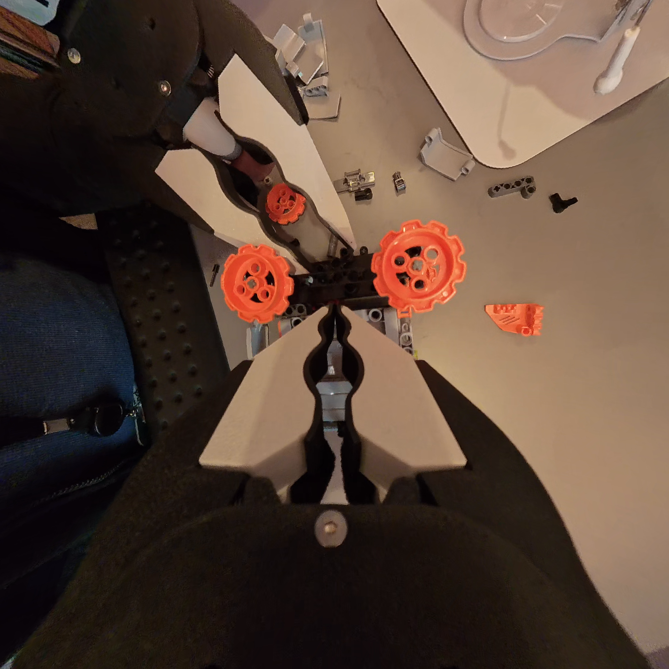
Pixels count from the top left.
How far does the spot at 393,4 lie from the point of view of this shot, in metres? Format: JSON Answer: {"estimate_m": 0.257}
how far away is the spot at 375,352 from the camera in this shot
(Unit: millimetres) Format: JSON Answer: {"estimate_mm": 98}
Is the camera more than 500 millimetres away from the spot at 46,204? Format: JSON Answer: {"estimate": false}
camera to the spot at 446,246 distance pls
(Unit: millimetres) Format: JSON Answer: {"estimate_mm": 119}
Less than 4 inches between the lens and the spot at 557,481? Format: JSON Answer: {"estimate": false}
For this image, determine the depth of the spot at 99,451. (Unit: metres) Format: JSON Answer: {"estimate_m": 0.228}
